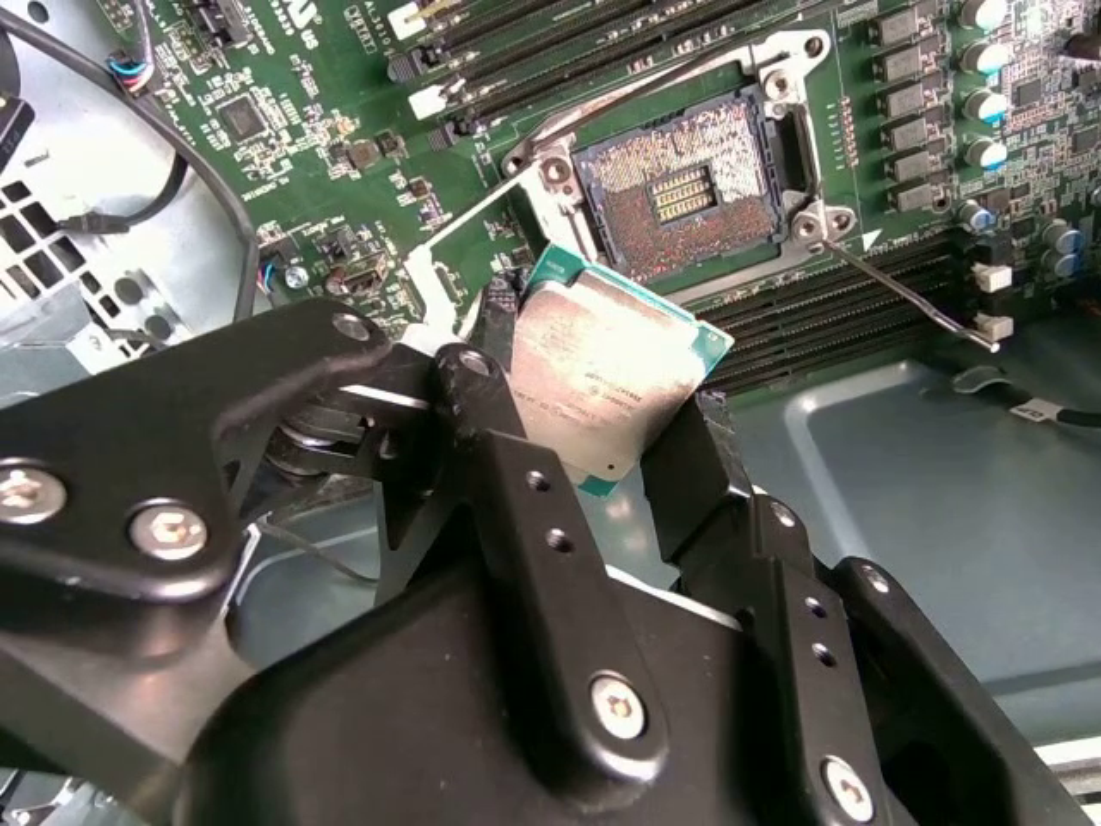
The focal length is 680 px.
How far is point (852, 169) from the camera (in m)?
0.22
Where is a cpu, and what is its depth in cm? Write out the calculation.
Pixel: (602, 388)
Endpoints: (523, 301), (668, 420)
Span in the image = √((668 − 523)² + (420 − 301)²) = 188 px
True span ≈ 4.2 cm
Distance from the camera = focal length × true span ÷ span in the image = 680 × 4.2 ÷ 188 = 15.2 cm
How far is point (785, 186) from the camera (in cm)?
21.8
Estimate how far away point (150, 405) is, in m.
0.07
